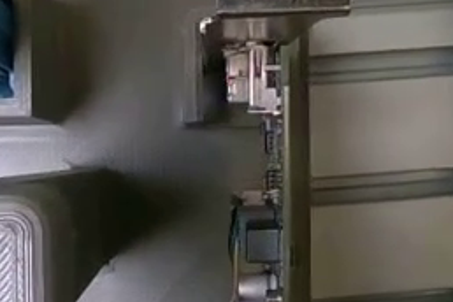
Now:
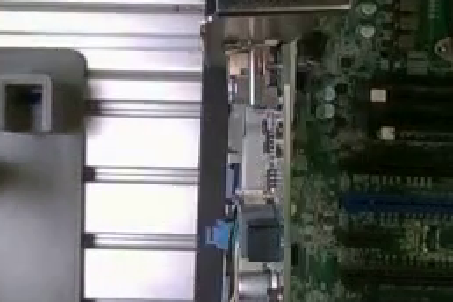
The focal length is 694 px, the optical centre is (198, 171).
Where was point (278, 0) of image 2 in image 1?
moved
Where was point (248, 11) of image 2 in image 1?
moved
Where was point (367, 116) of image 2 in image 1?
out of view
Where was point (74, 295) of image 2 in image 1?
out of view
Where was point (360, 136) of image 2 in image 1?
out of view
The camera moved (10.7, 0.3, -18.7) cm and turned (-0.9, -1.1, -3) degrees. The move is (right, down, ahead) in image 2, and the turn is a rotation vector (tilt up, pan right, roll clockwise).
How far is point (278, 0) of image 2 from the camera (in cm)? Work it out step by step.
In image 1: it moved, so can't triangulate
Depth by eye ≈ 12.8 cm
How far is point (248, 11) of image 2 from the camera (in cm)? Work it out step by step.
In image 1: it moved, so can't triangulate
Depth by eye ≈ 12.8 cm
